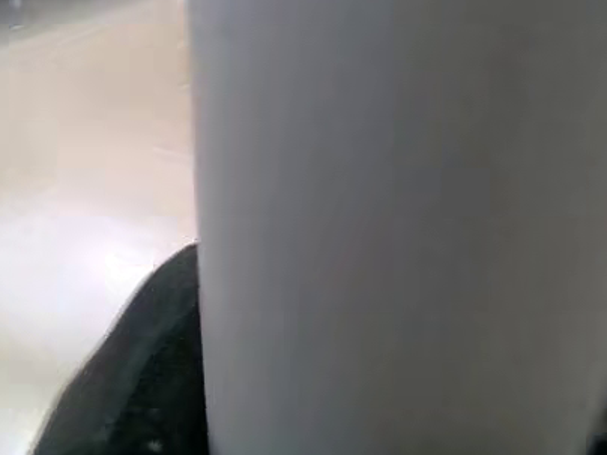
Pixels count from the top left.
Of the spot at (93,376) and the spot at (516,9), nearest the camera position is the spot at (516,9).
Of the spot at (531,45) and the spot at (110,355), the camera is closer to the spot at (531,45).
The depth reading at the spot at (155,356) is 6.3 cm.
